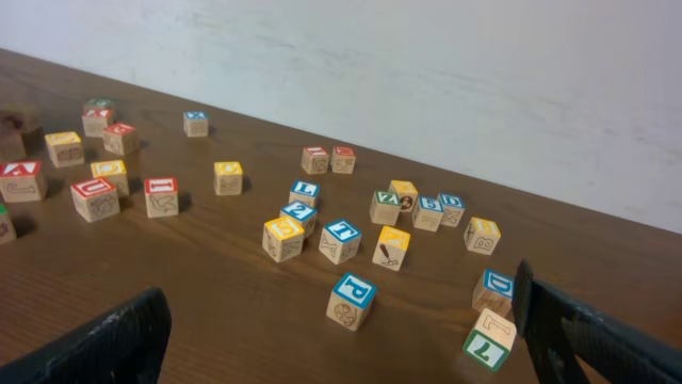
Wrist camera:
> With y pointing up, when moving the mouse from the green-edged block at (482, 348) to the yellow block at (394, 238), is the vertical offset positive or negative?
positive
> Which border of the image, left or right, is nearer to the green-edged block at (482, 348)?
right
